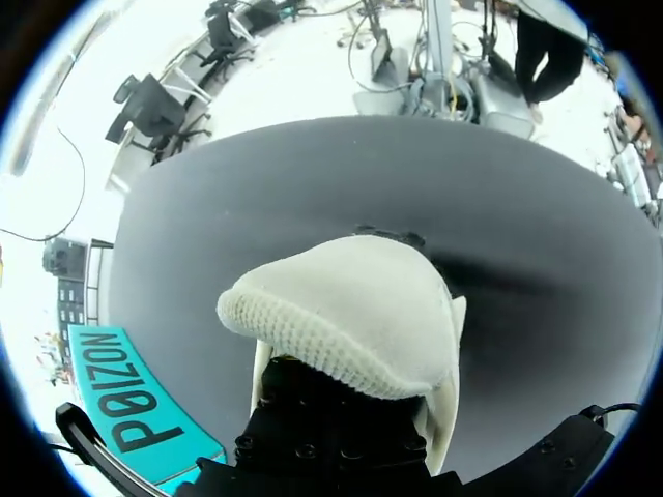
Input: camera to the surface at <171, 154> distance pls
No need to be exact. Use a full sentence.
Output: In camera coordinates, the surface at <171, 154> has a depth of 67 inches.
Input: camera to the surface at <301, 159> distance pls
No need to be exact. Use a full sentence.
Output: In camera coordinates, the surface at <301, 159> has a depth of 7 inches.
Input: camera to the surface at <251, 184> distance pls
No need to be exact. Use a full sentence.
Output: In camera coordinates, the surface at <251, 184> has a depth of 8 inches.
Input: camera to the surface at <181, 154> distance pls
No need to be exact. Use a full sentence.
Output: In camera coordinates, the surface at <181, 154> has a depth of 11 inches.
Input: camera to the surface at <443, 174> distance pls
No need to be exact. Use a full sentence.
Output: In camera coordinates, the surface at <443, 174> has a depth of 5 inches.
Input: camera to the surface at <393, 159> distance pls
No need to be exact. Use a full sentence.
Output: In camera coordinates, the surface at <393, 159> has a depth of 6 inches.
